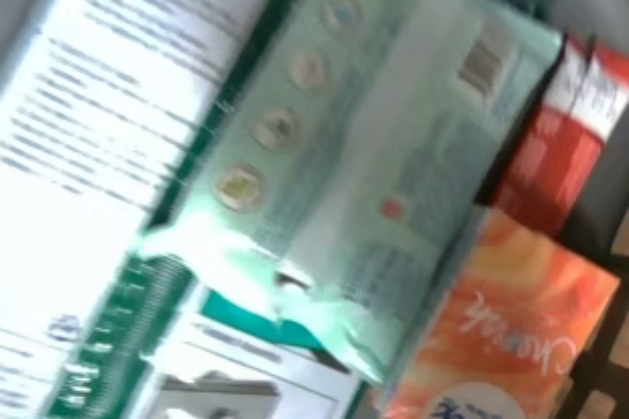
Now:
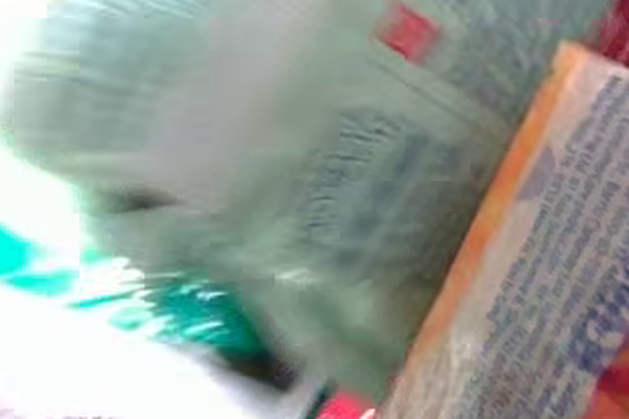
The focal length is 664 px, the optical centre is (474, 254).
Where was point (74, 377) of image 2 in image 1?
[195, 360]
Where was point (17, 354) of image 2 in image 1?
[169, 347]
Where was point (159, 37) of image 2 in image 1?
[262, 195]
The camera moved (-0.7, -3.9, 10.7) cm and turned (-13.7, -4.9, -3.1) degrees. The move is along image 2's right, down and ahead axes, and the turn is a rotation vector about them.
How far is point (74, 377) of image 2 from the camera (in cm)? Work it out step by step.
In image 1: (195, 360)
Lens distortion: small
Without the rotation = (195, 360) rotated by (13.7, 4.9, 3.1) degrees = (261, 186)
Shift in y = 186 - 377 = -191 px
Pixels from centre = 186 - 254 = -68 px
Depth = (focal length * move down - pixels from centre * move ahead) / shift = (664 * (-3.9) - (-68) * 10.7) / (-191) = (-2589.6 - (-727.6)) / (-191) = -1862 / (-191) = 9.7 cm
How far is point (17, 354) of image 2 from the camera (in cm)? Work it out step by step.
In image 1: (169, 347)
Lens distortion: too large to triangulate
Depth by eye ~ 9.5 cm
